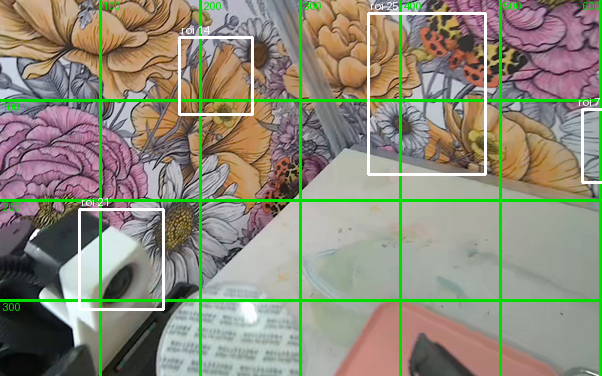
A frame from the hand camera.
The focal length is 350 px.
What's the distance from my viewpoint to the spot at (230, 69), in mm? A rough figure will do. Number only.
710
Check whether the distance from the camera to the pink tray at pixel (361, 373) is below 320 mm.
No
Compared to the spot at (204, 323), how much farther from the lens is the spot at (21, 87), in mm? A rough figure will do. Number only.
381
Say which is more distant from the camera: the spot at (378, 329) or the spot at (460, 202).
spot at (460, 202)
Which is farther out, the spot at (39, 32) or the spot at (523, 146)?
spot at (523, 146)
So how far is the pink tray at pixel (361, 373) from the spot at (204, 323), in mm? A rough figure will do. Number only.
422
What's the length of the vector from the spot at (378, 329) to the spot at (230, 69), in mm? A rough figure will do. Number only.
526
